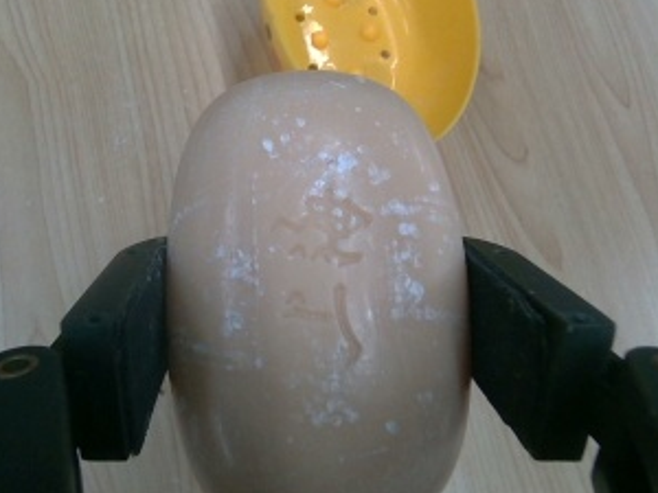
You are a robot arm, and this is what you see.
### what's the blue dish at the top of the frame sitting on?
The dish is yellow, not blue, and it's sitting on a wood-grain surface.

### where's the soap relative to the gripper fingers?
The soap is between the two black gripper fingers.

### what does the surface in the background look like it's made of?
wood or wood-look laminate

### What's the depth to the soap bar at pixel 316,290 (meters)?
0.075

